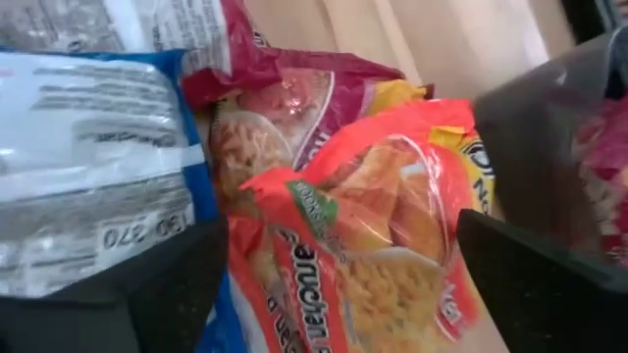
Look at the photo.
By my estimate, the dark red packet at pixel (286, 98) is 0.136m from the camera.
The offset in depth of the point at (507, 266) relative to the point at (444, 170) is -0.031m.
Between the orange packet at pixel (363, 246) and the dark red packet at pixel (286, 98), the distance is 0.070m.
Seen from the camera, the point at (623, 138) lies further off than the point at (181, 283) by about 0.068m.
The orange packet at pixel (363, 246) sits 0.105m from the camera.
